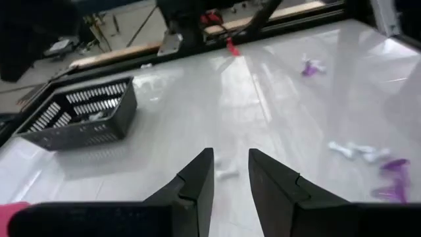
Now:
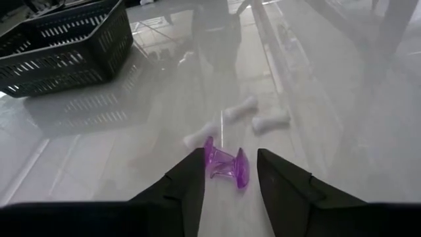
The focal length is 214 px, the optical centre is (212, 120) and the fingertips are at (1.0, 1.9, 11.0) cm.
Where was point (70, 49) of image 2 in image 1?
[97, 123]
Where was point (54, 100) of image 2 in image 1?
[79, 153]
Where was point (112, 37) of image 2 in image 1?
[124, 108]
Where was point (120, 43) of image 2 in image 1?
[129, 110]
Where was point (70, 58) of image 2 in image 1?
[96, 128]
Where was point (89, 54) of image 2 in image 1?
[110, 125]
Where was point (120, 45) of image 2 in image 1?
[130, 111]
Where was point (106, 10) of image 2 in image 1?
[119, 84]
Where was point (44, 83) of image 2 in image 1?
[73, 143]
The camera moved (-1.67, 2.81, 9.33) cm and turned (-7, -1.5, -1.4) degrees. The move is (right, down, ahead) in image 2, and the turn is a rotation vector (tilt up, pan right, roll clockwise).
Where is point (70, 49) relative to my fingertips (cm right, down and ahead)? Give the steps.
In image 1: (97, 123)
Lens distortion: small
With the camera's turn undone = (97, 123) rotated by (7, 1.5, 1.4) degrees = (104, 94)
Parallax in y = 94 - 49 = 45 px
Pixels from centre = 94 - 120 = -26 px
Depth = (focal length * move down - pixels from centre * move ahead) / parallax = (214 * 2.81 - (-26) * 9.33) / 45 = (601.34 - (-242.58)) / 45 = 843.92 / 45 = 18.8 cm
Right of the camera ≈ -12.7 cm
Down from the camera ≈ -6.3 cm
From the fingertips = (right, down, depth) - fingertips = (-12.7, -6.3, 18.8) - (1.0, 1.9, 11.0) = (-13.7, -8.2, 7.8) cm
Between the fingers? no
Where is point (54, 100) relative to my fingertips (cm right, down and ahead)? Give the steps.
In image 1: (79, 153)
Lens distortion: small
With the camera's turn undone = (79, 153) rotated by (7, 1.5, 1.4) degrees = (88, 123)
Parallax in x = 88 - 54 = 34 px
Pixels from centre = 88 - 212 = -124 px
Depth = (focal length * move right - pixels from centre * move ahead) / parallax = (214 * (-1.67) - (-124) * 9.33) / 34 = (-357.38 - (-1156.92)) / 34 = 799.54 / 34 = 23.5 cm
Right of the camera ≈ -17.6 cm
Down from the camera ≈ -2.2 cm
From the fingertips = (right, down, depth) - fingertips = (-17.6, -2.2, 23.5) - (1.0, 1.9, 11.0) = (-18.6, -4.1, 12.5) cm
Between the fingers? no
